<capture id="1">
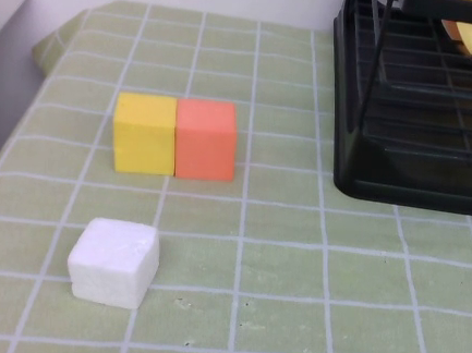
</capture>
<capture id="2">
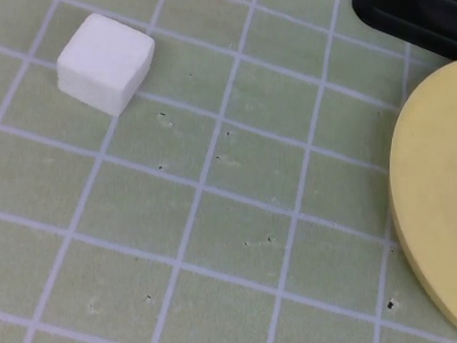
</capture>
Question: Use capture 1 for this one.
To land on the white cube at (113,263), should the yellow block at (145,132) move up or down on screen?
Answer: down

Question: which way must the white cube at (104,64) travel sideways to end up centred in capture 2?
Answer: right

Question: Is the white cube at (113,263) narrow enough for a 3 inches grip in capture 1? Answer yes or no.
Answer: Yes

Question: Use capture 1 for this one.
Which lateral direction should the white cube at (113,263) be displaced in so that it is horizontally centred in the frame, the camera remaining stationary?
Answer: right

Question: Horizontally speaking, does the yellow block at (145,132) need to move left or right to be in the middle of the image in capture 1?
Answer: right

